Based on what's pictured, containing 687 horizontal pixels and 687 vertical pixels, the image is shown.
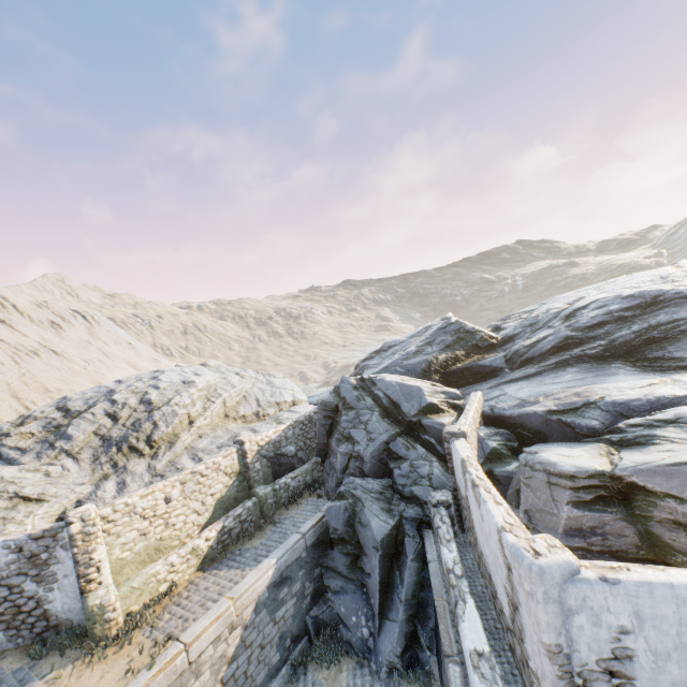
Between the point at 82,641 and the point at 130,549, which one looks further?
the point at 130,549

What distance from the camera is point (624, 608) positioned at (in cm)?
445

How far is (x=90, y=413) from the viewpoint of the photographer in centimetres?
1855

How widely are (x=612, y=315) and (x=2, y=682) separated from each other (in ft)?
80.9

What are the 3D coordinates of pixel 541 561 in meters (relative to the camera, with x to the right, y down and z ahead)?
(2.73, 3.01, 4.73)

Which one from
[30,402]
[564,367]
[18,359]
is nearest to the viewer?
[564,367]

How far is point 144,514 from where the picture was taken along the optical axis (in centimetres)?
1103

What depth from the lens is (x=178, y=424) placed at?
59.9 feet

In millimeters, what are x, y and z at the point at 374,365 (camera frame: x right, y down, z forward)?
(2069, 1488, 23234)

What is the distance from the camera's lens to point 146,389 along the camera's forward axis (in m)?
20.8

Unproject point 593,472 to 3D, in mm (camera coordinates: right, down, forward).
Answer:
(6181, 3204, 8508)

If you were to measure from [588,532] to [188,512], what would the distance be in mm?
12255

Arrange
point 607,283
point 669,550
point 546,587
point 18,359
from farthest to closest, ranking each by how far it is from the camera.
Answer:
point 18,359
point 607,283
point 669,550
point 546,587

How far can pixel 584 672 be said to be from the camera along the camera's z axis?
15.2 feet

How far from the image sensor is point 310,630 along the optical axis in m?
11.6

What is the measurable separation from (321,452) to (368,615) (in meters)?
7.36

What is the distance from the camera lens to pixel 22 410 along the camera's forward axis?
113 feet

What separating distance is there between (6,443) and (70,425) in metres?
2.72

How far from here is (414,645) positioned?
33.8ft

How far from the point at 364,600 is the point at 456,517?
161 inches

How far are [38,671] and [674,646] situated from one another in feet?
43.0

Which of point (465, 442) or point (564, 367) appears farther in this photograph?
point (564, 367)

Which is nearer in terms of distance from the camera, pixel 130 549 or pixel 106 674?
pixel 106 674
